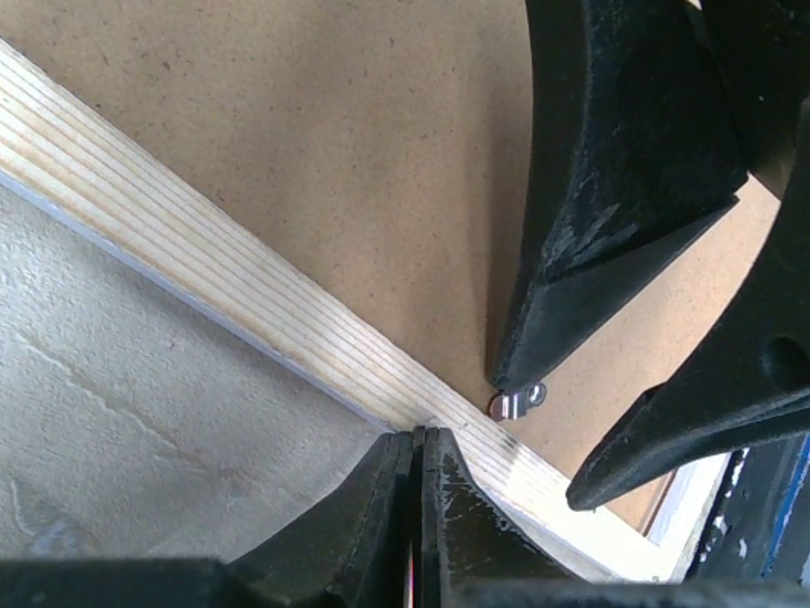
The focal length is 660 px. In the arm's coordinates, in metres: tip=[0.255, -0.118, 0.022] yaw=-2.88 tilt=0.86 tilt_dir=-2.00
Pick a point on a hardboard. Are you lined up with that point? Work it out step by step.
Hardboard: at (318, 83)
Where the gripper would land, going straight down: (379, 425)
Gap right in the picture ≈ -0.019 m
Gap up in the picture ≈ 0.076 m
Picture right, in the arm's axes = (cos(yaw), sin(yaw)) = (cos(-2.88), sin(-2.88)) = (-0.966, -0.259)
Picture up, in the arm's axes = (-sin(yaw), cos(yaw)) = (0.259, -0.966)
Move = gap right * picture right + gap up * picture up = -0.019 * (-0.966, -0.259) + 0.076 * (0.259, -0.966) = (0.038, -0.068) m
Goal = tip + move = (0.255, -0.118) + (0.038, -0.068) = (0.293, -0.186) m
Distance to move = sqrt(0.038^2 + (-0.068)^2) = 0.078 m
Lined up (within 0.02 m)? 0.078 >= 0.02, so no
